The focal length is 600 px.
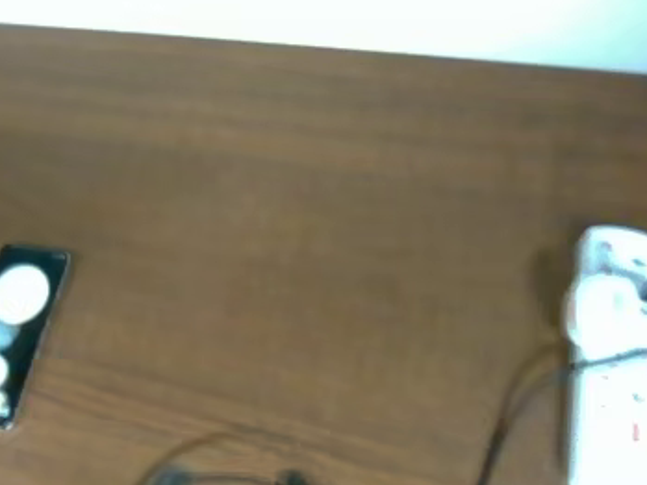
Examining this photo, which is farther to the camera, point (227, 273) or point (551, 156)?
point (551, 156)

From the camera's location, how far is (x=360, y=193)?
0.569 meters

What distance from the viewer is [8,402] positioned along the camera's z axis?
0.461 metres

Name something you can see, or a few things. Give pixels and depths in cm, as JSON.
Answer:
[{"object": "socket", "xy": [625, 398], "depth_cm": 45.2}]

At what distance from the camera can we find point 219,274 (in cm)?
52.7

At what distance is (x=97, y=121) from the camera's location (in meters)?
0.614

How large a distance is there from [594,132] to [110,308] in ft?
1.548

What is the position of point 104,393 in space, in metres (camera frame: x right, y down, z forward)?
(-0.181, 0.125, 0.472)

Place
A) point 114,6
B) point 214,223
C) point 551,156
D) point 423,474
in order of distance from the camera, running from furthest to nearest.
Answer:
point 114,6 → point 551,156 → point 214,223 → point 423,474

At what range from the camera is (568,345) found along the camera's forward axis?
499mm

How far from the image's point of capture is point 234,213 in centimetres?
55.8

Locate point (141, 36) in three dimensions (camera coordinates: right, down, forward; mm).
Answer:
(-207, -235, 673)

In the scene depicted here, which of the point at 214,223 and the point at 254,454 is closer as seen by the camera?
the point at 254,454

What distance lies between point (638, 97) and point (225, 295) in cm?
43.3

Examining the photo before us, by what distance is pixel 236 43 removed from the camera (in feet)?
2.183

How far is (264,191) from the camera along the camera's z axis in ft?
1.872

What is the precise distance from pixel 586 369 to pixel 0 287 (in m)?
0.489

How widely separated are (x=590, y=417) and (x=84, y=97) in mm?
559
